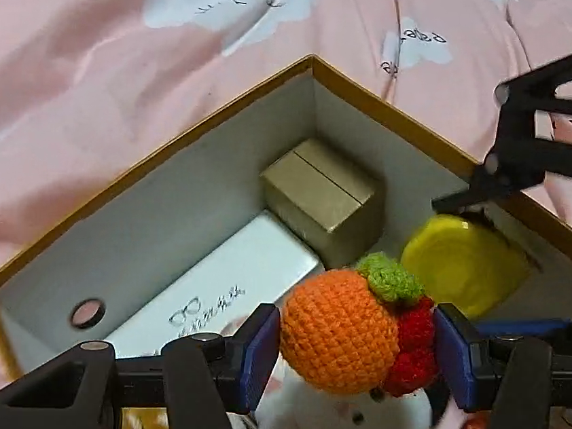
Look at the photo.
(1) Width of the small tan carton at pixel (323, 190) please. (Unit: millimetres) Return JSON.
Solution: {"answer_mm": 57}
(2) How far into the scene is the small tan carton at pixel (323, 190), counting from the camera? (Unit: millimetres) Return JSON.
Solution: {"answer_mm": 287}
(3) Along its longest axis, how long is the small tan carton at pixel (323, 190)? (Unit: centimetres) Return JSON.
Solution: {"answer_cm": 7.9}
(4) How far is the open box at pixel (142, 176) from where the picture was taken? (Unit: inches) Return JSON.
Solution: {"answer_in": 9.0}
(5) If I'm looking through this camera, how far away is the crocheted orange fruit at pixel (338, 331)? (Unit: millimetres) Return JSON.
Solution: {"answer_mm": 137}
